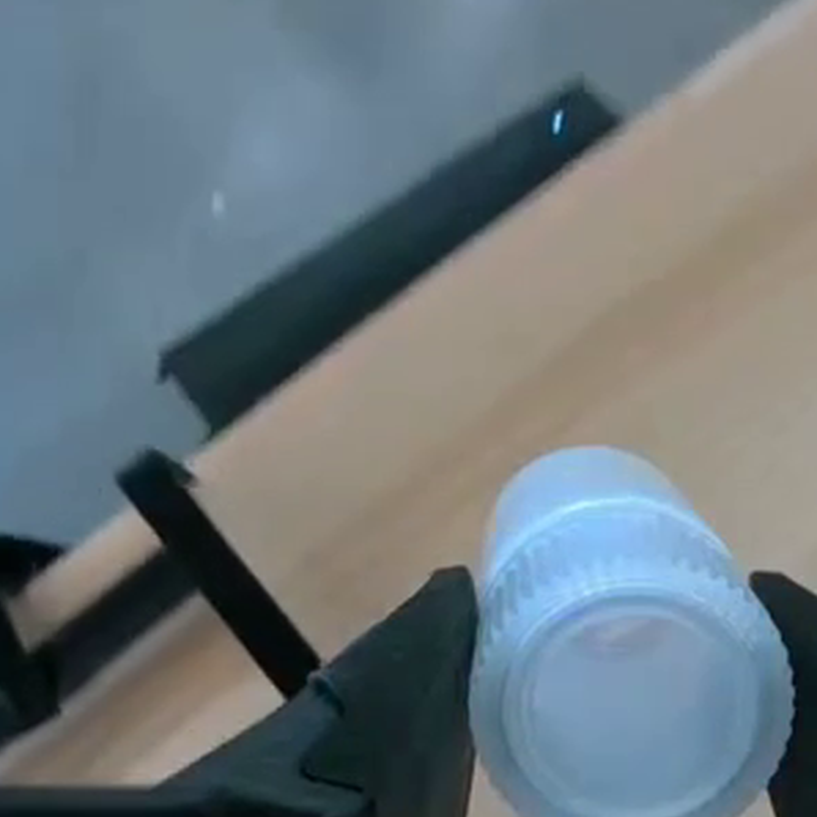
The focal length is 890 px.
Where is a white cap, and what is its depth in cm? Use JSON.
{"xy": [629, 703], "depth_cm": 8.5}
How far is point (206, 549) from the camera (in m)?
0.190
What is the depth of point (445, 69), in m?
1.353
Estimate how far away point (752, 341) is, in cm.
24.3
